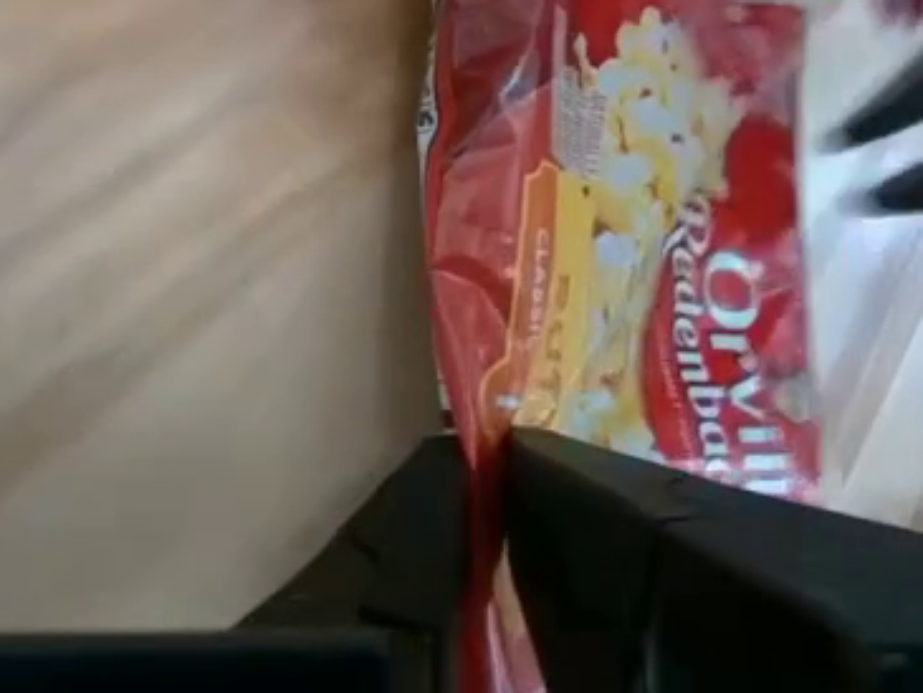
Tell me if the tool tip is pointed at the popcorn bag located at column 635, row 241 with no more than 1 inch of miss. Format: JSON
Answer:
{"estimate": false}
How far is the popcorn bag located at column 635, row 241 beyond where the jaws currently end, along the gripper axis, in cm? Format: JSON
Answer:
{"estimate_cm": 3.5}
